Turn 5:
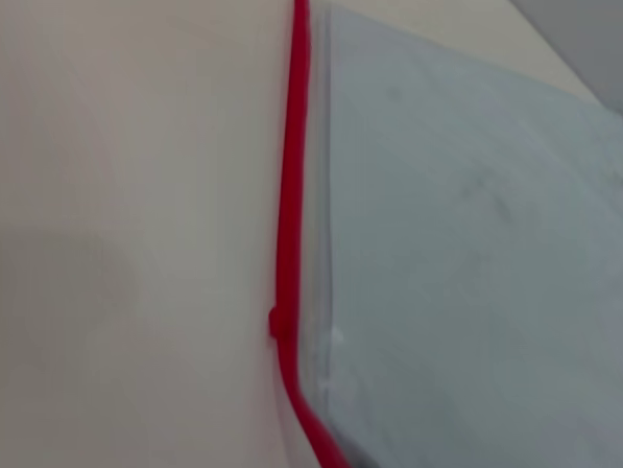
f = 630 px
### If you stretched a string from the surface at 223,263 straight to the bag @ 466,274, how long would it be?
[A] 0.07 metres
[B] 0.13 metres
[B]

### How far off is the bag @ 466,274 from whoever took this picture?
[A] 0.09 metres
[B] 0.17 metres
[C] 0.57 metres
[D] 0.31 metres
[D]

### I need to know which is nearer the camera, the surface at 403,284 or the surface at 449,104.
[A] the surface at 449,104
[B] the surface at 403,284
[B]

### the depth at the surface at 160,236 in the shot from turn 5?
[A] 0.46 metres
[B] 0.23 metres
[B]

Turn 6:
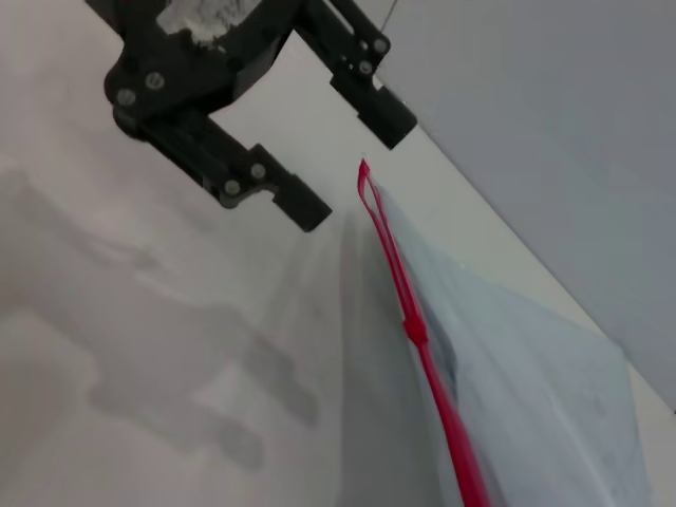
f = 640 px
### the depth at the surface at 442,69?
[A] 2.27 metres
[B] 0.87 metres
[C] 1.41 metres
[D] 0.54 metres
[D]

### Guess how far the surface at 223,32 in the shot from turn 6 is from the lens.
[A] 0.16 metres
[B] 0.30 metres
[A]

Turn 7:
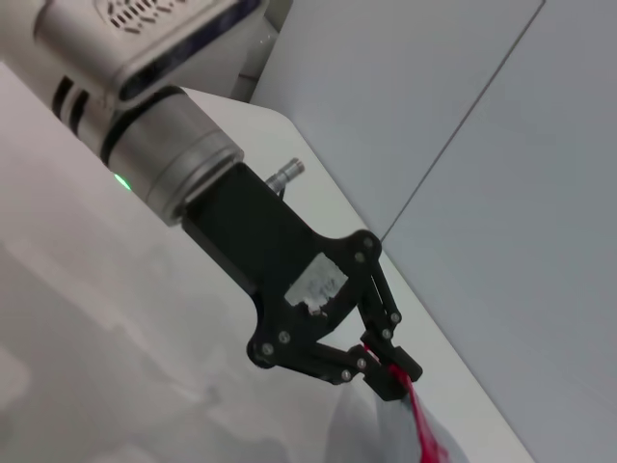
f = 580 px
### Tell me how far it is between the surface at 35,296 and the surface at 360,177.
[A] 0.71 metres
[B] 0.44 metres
[B]

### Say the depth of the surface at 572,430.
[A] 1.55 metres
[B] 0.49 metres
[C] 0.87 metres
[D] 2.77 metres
[B]

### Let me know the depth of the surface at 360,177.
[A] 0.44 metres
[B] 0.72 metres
[B]

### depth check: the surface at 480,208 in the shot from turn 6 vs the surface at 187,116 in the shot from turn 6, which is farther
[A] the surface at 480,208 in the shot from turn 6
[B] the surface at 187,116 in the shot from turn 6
[A]

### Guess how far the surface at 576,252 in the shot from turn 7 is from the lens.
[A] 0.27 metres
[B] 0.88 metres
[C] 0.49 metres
[C]

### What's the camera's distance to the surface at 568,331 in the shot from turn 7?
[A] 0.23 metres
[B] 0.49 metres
[B]

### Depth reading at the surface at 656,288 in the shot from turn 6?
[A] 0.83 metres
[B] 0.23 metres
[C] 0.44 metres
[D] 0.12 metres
[C]

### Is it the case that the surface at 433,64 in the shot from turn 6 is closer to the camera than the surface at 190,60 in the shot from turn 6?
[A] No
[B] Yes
[A]

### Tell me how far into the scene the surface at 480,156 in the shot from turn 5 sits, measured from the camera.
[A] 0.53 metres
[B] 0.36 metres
[B]

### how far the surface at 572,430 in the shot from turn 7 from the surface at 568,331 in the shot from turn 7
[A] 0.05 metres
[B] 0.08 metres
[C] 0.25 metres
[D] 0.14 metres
[B]

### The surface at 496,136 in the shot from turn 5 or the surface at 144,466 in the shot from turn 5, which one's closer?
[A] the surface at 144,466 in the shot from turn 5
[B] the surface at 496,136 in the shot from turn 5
[A]

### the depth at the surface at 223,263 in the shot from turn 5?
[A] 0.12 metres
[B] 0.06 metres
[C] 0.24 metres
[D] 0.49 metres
[C]

